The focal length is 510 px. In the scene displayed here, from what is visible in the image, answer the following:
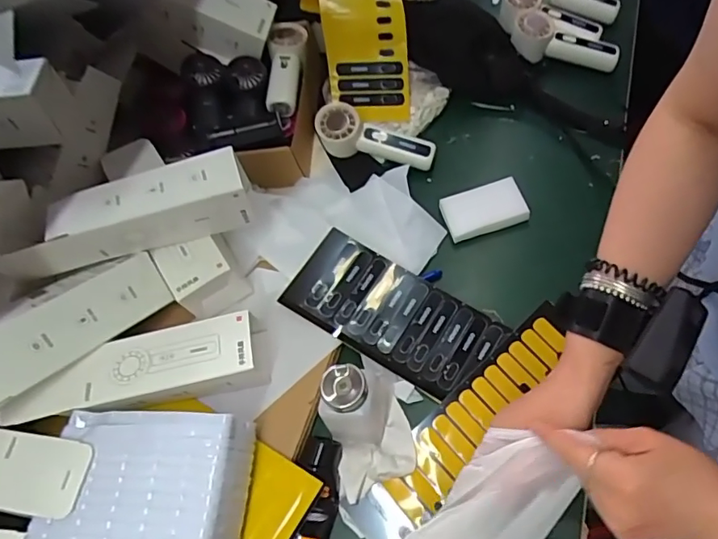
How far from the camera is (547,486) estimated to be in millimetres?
350

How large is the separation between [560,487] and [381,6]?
0.609 m

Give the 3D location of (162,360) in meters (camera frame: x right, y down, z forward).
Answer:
(-0.188, 0.089, 0.533)

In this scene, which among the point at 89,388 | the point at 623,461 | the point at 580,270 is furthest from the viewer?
the point at 580,270

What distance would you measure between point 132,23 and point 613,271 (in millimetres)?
642

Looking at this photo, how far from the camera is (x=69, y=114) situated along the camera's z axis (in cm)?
62.7

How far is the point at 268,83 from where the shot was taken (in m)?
0.714

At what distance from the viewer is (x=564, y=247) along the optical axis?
2.051 ft

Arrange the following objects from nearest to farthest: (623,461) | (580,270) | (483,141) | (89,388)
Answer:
1. (623,461)
2. (89,388)
3. (580,270)
4. (483,141)

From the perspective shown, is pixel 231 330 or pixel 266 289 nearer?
pixel 231 330

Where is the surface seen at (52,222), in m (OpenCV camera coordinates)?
(-0.292, -0.045, 0.546)

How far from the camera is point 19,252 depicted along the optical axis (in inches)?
20.87

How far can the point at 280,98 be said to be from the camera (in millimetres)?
682

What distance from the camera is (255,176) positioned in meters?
0.693

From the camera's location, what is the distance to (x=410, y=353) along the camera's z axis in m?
0.570

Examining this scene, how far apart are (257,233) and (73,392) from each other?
0.241m

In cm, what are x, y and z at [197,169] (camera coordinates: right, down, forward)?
(-16.1, -10.2, 55.6)

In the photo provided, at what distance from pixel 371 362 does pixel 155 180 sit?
0.291 m

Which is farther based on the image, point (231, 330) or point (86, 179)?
point (86, 179)

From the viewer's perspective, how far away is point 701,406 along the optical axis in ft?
1.384

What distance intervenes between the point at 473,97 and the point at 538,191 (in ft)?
0.567

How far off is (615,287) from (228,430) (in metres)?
0.347

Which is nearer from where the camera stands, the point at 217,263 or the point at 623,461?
the point at 623,461
